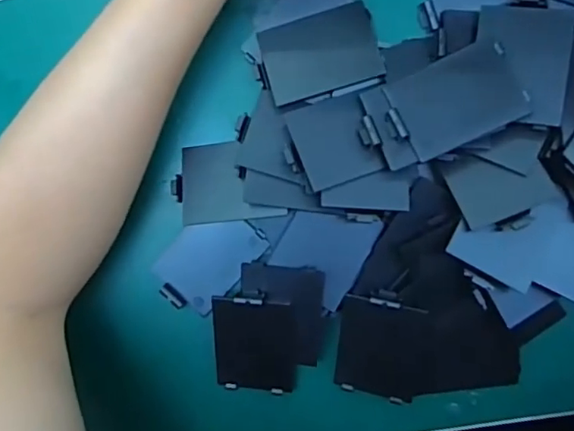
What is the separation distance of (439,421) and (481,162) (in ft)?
0.507

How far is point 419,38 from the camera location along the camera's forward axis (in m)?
0.308

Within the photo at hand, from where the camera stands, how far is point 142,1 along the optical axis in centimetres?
26.5

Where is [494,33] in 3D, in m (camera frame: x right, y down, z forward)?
(0.107, -0.094, 0.293)

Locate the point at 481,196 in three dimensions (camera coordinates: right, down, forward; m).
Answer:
(0.100, -0.010, 0.294)

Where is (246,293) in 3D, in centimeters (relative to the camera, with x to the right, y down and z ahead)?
(-2.2, 4.2, 30.6)

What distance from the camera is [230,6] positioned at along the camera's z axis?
31.9 cm

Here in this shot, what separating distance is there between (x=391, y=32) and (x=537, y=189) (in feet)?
0.370

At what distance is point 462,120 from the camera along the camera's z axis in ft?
0.948

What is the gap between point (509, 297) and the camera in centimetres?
29.8

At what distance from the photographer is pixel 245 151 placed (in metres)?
0.301

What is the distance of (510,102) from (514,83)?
11 millimetres

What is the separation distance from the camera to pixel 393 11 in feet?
1.018

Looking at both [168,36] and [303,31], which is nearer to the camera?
[168,36]

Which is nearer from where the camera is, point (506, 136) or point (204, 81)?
point (506, 136)

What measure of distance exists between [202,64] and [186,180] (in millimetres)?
70

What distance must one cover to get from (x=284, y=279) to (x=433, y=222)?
0.084m

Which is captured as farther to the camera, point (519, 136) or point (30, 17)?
point (30, 17)

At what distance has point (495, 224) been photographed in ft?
0.952

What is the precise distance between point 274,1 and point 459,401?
0.252m

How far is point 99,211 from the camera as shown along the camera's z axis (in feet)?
0.969
